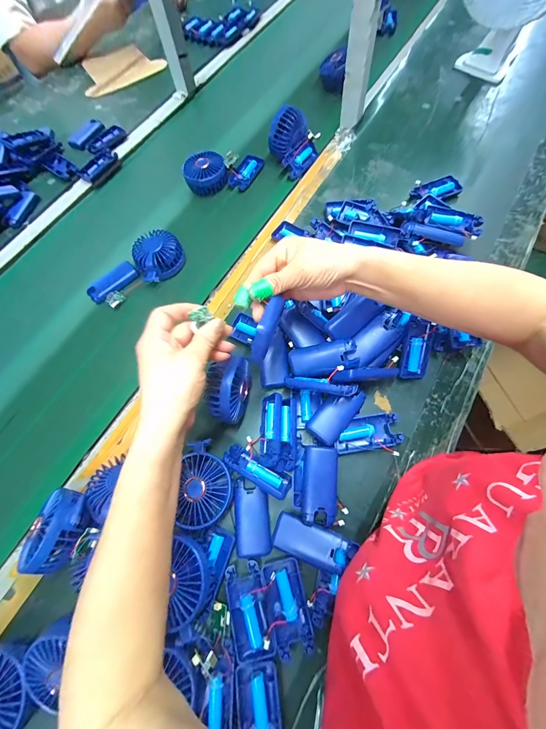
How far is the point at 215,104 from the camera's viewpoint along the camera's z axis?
0.94 metres

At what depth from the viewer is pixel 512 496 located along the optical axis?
22.9 cm

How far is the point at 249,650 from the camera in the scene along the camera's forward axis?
0.33 metres

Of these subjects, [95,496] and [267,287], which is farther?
[95,496]

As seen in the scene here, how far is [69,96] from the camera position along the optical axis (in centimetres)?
73.5

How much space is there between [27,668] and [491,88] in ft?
3.98

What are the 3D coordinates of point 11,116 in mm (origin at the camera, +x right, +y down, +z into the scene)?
(-623, -589, 707)

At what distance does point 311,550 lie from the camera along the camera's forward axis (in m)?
0.36

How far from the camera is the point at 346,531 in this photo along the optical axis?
37.6 centimetres

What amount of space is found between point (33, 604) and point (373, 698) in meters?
0.41

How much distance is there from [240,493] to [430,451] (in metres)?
0.26

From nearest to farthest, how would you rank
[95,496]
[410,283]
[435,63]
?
[410,283], [95,496], [435,63]

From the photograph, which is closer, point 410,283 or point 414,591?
point 414,591

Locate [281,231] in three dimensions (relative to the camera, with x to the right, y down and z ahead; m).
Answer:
(0.015, -0.241, 0.540)

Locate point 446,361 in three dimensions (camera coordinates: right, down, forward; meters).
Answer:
(0.264, -0.004, 0.451)

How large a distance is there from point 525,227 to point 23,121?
3.615 feet

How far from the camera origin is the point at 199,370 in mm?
275

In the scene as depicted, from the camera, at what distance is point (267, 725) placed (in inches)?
12.27

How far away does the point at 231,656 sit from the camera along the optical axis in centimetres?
32.8

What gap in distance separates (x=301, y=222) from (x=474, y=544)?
1.755ft

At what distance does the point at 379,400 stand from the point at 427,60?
2.750ft

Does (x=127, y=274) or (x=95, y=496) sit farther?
(x=127, y=274)

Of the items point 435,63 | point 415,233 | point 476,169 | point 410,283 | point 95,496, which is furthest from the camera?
point 435,63
